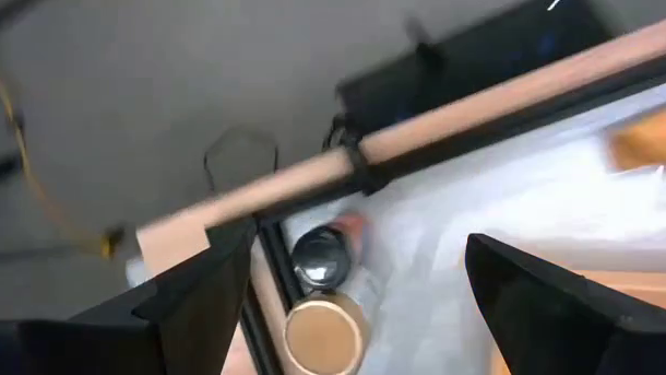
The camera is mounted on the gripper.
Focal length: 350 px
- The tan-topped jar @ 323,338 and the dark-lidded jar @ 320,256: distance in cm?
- Approximately 5.9 centimeters.
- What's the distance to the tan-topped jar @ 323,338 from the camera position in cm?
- Approximately 25.3 centimeters.
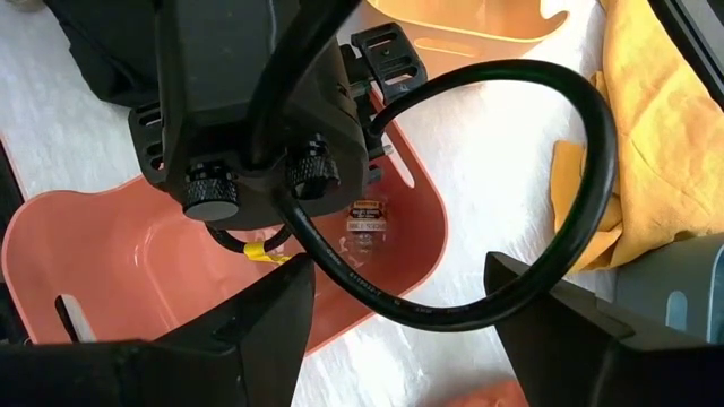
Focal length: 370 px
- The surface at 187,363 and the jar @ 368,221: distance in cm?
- Approximately 31.5 centimeters.
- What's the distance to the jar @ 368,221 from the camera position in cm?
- Approximately 35.9 centimeters.
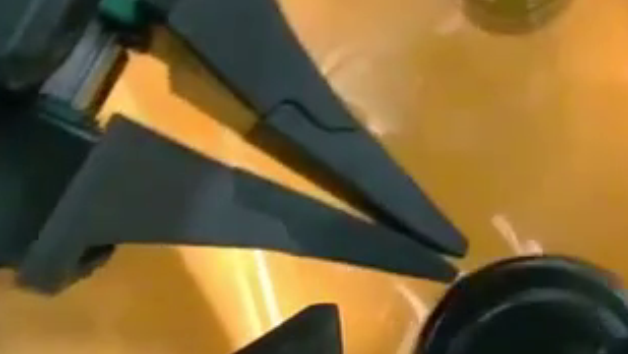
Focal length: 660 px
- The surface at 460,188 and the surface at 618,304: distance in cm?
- Approximately 11.8 centimeters.
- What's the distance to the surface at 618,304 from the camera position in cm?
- Approximately 10.7 centimeters.
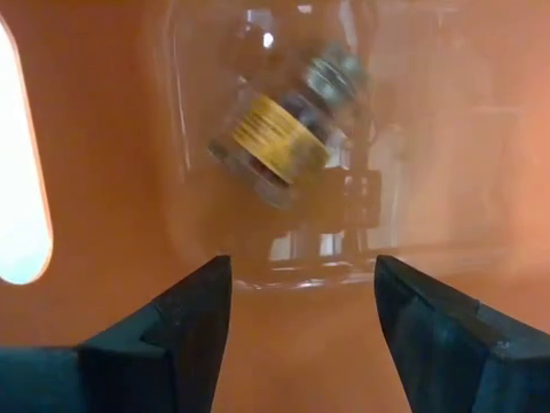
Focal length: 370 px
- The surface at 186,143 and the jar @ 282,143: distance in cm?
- Approximately 4.4 centimeters.
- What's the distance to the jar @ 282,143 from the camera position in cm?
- Approximately 15.2 centimeters.
